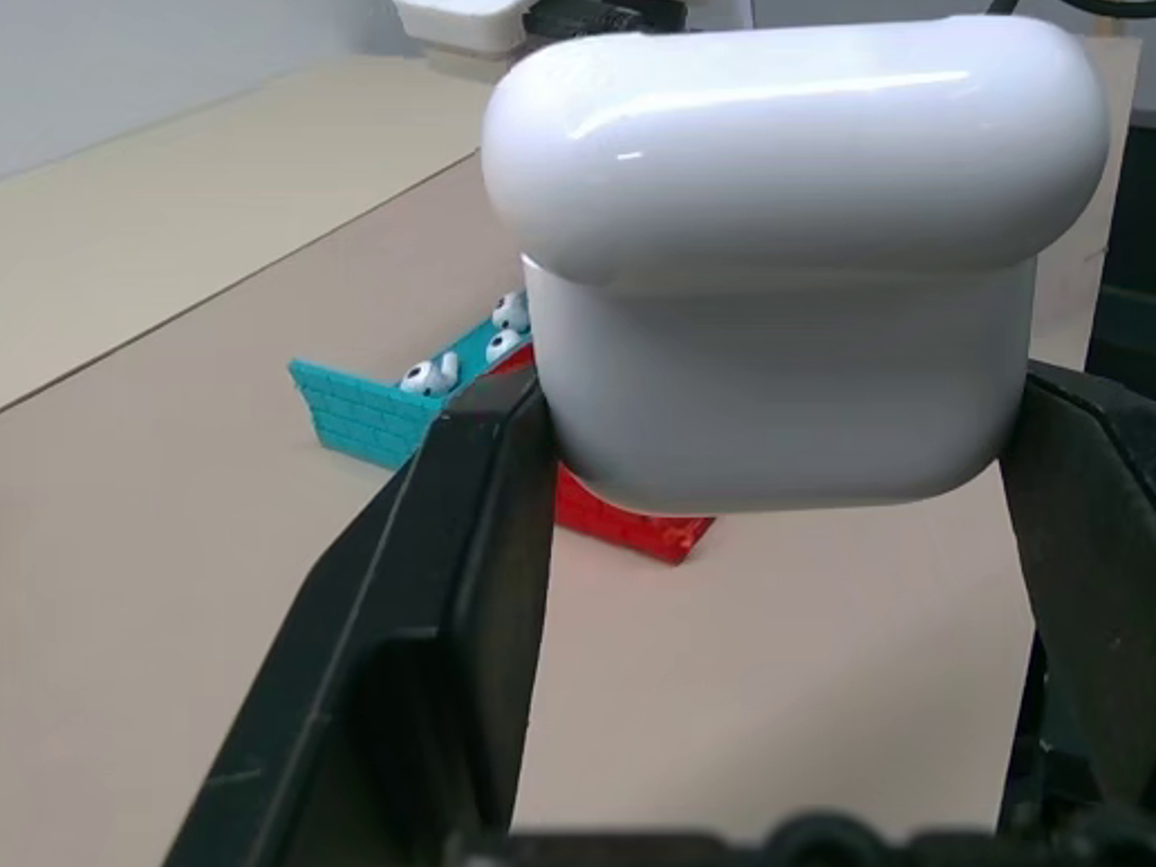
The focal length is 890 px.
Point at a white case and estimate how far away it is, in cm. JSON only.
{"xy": [789, 249], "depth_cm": 7.0}
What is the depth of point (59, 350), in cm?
38.0
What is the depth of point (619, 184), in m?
0.07
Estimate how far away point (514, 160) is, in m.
0.07
